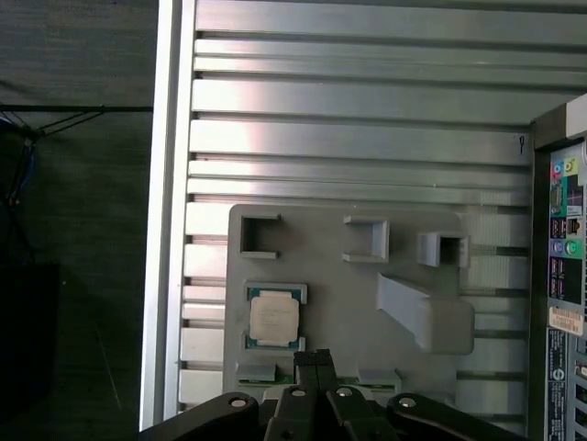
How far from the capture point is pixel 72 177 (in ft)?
3.953

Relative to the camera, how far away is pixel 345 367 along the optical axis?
0.337 meters

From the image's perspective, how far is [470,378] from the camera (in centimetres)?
34.4

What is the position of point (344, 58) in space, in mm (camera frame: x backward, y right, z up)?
(-352, 51, 161)

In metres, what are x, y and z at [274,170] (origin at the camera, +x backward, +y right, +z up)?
(-0.350, -0.016, 0.052)

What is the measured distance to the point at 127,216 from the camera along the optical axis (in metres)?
1.196

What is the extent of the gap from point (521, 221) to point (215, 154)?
0.992 ft

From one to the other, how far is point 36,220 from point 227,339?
3.850 ft

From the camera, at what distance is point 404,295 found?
269 millimetres

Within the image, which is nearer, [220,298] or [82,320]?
[220,298]

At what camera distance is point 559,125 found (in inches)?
11.86

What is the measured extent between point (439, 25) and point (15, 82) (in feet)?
4.663

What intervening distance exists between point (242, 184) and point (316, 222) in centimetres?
8.0

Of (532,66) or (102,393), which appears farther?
(102,393)

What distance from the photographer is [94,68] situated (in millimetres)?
1223

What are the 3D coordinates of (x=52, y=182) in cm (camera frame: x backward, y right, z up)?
(-120.4, -79.9, 14.0)

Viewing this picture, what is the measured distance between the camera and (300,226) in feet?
1.120

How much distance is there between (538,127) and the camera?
32.7 cm

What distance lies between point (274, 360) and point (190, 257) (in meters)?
0.125

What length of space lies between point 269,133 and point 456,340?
0.792 feet

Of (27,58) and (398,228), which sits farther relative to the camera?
(27,58)
